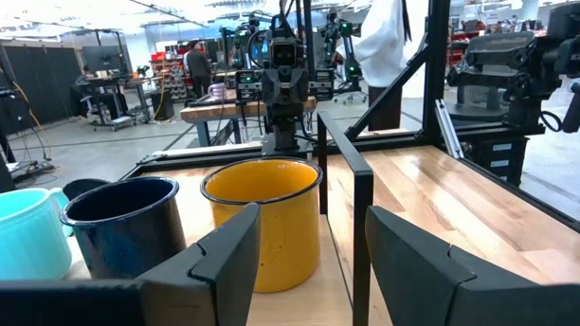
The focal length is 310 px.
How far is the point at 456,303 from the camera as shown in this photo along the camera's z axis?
0.057 meters

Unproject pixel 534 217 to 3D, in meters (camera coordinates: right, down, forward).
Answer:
(0.329, 0.073, 0.406)

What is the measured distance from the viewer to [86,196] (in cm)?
29.4

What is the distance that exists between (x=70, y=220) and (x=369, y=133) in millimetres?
742

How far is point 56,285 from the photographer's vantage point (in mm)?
36

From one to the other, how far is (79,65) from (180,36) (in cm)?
171.3

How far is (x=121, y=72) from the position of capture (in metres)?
4.457

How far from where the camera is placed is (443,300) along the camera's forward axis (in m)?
0.061

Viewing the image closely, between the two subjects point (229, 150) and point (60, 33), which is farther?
point (60, 33)

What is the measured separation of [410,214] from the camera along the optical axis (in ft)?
1.485

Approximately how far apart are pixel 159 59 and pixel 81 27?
1.130 m

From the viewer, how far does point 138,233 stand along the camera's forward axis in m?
0.261

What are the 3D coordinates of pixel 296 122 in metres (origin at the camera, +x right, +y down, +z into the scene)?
(0.015, -0.096, 0.739)

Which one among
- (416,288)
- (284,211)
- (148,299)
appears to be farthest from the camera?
(284,211)

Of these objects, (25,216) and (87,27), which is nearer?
(25,216)

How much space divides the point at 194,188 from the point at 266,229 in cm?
38.0

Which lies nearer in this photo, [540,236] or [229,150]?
[540,236]

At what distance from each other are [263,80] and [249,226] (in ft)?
1.803

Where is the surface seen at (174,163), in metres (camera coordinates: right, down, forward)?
(-0.305, 0.001, 0.813)

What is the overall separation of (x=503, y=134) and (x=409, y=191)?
1.463 ft

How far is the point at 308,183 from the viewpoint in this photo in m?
0.317

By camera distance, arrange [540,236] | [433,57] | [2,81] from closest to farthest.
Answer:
[540,236] → [433,57] → [2,81]

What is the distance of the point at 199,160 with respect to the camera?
0.817m
